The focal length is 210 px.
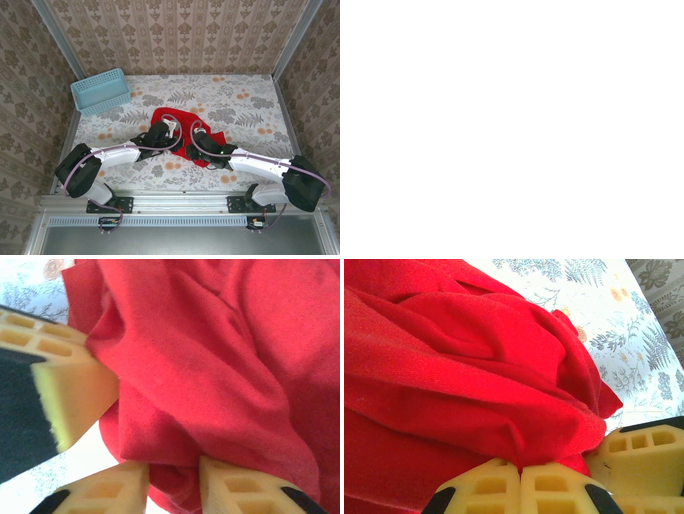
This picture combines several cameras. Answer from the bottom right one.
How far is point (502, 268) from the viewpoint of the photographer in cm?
25.5

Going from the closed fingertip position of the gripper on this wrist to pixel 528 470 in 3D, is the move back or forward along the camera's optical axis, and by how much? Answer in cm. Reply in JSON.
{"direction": "back", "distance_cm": 2.0}

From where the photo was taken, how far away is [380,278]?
147 millimetres

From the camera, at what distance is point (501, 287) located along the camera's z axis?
0.695ft

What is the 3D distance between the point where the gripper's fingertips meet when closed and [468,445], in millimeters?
25

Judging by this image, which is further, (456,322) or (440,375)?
(456,322)

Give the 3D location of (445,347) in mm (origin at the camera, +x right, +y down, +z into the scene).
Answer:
(-42, -23, 123)

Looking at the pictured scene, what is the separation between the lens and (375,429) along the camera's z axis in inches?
3.94

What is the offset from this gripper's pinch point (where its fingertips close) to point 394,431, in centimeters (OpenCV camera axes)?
(-6.2, -1.2, 0.8)

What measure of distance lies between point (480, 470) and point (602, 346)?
30.4 cm

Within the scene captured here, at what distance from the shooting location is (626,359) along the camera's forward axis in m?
0.351

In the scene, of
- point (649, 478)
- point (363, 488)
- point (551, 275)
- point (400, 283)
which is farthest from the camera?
point (551, 275)

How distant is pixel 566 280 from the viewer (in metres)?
0.324

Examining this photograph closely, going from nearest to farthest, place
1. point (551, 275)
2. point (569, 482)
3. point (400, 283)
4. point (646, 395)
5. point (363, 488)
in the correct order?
point (569, 482) → point (363, 488) → point (400, 283) → point (551, 275) → point (646, 395)

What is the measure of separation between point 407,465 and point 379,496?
0.055ft

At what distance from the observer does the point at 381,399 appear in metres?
0.098

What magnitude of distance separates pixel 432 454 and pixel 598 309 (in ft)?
1.145

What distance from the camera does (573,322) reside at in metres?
0.301

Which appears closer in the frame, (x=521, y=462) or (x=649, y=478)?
(x=521, y=462)

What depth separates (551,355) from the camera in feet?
0.495

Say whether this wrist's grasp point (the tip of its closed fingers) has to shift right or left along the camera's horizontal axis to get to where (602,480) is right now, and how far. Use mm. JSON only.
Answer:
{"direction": "right", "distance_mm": 51}

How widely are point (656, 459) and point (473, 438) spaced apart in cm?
9.4

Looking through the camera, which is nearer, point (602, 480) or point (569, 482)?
point (569, 482)

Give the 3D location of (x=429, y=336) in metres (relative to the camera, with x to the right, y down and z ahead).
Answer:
(-0.051, -0.030, 0.122)

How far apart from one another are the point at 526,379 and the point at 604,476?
7.4cm

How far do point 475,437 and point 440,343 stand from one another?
6.3 cm

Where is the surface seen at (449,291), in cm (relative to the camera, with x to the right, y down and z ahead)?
(-5.2, -7.5, 16.2)
